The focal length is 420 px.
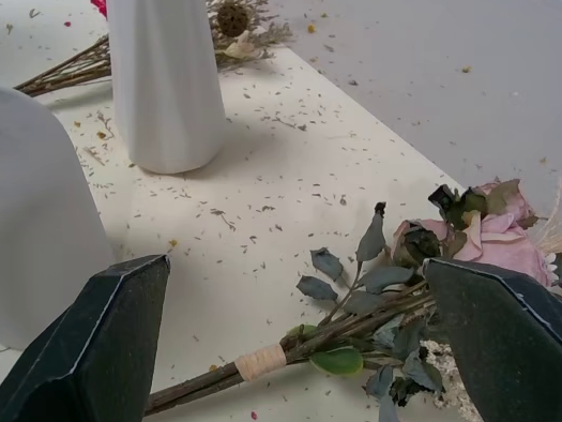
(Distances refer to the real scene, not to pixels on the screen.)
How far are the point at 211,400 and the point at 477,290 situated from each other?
159 mm

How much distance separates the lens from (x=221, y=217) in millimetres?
280

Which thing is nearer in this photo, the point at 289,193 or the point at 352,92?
the point at 289,193

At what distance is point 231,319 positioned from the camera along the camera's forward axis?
0.234 metres

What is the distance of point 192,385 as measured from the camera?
19.2cm

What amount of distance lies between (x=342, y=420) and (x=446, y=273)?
143 millimetres

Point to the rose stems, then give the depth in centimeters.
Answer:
(278, 355), 20.0 centimeters

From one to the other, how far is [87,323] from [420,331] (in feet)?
0.570

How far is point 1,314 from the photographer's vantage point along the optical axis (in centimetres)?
17.1

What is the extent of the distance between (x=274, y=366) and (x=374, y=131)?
9.12 inches

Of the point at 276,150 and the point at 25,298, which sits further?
the point at 276,150

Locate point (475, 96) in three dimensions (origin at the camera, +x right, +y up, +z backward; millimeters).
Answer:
(189, 111, -419)

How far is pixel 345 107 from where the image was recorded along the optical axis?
38.0 cm

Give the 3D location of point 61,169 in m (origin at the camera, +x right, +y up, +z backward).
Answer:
(-0.085, 0.016, -0.159)

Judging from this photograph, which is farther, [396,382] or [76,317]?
[396,382]

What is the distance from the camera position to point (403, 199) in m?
0.313

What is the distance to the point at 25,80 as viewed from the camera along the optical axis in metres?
0.345

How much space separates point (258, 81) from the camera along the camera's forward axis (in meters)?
0.389
